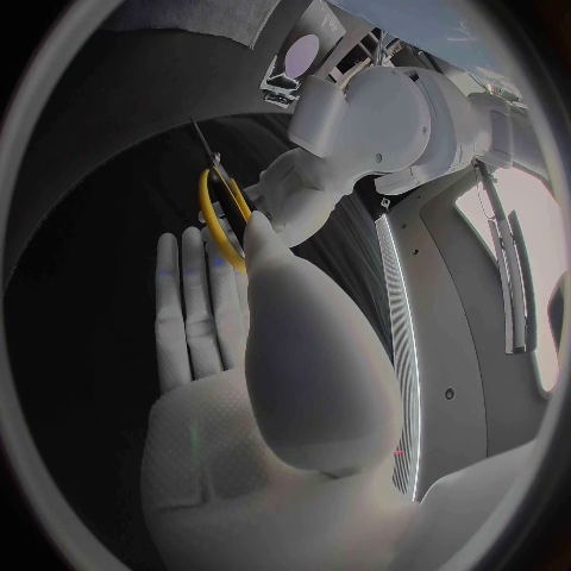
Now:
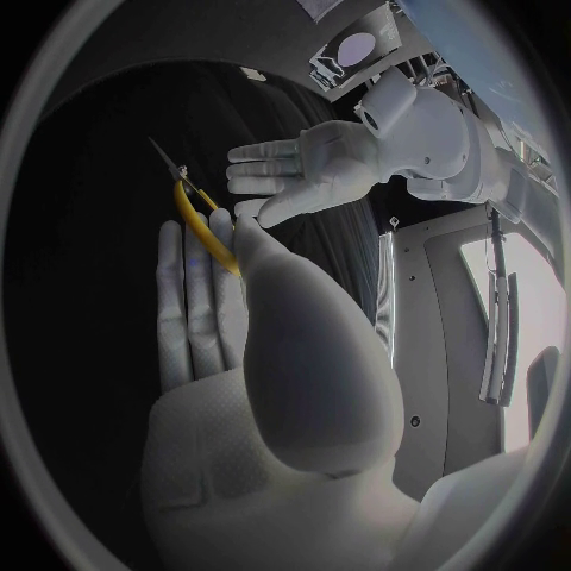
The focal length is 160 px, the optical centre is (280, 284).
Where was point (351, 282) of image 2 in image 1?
[354, 275]
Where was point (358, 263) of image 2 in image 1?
[359, 256]
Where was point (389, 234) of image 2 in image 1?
[384, 217]
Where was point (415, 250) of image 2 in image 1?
[412, 222]
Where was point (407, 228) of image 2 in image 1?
[399, 205]
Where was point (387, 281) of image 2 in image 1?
[391, 261]
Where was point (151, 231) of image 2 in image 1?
[149, 297]
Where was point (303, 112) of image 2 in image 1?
[273, 129]
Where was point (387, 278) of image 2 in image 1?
[391, 259]
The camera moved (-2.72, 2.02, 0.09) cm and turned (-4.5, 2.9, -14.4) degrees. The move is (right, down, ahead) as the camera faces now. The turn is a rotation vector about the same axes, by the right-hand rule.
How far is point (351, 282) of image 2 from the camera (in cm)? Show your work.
Match in image 1: (354, 275)
Lens distortion: small
Without the rotation = (354, 275) rotated by (4.5, -2.9, 14.4) degrees = (346, 280)
Shift in x = 346 - 351 = -5 px, too small to triangulate
Depth by eye ≈ 116.0 cm
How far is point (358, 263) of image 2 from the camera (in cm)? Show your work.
Match in image 1: (359, 256)
Lens distortion: too large to triangulate
Depth by eye ≈ 133.5 cm
